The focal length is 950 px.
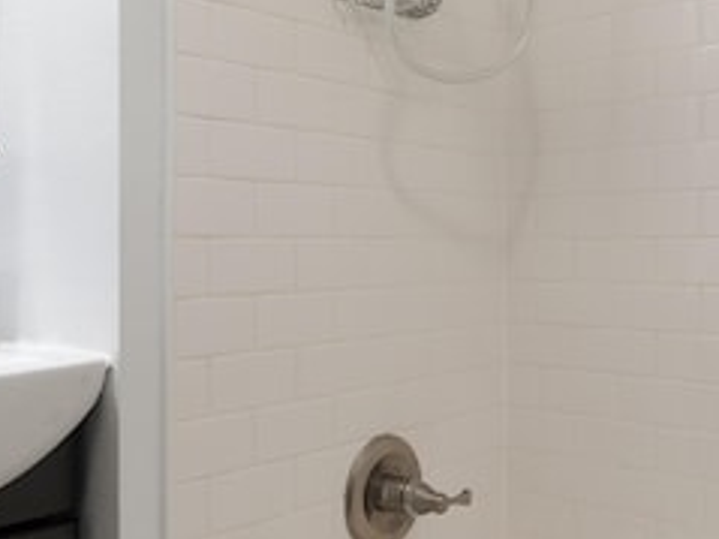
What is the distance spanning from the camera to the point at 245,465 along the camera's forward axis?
1.47m

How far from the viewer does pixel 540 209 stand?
1.93 meters

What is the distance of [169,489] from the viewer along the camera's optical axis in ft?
4.47

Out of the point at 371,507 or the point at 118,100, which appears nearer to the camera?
the point at 118,100

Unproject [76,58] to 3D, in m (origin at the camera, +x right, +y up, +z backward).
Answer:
(-0.40, 0.30, -1.34)

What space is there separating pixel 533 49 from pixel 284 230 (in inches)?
29.4

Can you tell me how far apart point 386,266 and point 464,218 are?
0.26 metres

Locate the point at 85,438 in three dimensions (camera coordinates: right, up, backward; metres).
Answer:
(-0.37, -0.23, -1.33)

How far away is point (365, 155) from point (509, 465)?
2.49 ft

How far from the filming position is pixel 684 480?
5.72 ft

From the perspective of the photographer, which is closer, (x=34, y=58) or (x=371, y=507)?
(x=34, y=58)

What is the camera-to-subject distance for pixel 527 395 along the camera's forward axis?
196cm

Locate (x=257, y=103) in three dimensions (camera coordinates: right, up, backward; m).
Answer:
(-0.16, 0.26, -1.46)

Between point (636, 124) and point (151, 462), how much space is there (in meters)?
1.07

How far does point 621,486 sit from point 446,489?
0.33 m

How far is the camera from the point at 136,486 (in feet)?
4.34

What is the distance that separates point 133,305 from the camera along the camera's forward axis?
1.30m

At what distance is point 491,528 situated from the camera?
6.46 feet

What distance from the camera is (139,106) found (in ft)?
4.29

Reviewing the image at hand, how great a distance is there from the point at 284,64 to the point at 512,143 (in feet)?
2.12
